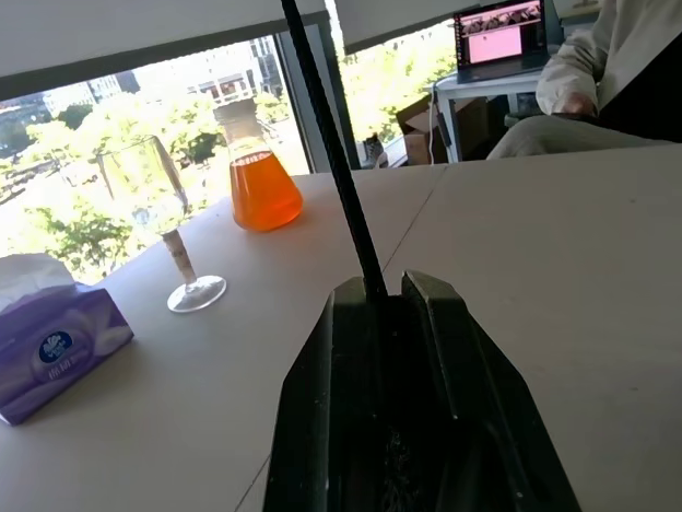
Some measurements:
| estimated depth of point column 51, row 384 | 13.7in |
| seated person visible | True |
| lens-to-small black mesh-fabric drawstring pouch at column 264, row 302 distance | Not in view |
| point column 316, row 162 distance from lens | 60.2in |
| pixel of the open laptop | column 501, row 32 |
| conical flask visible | True |
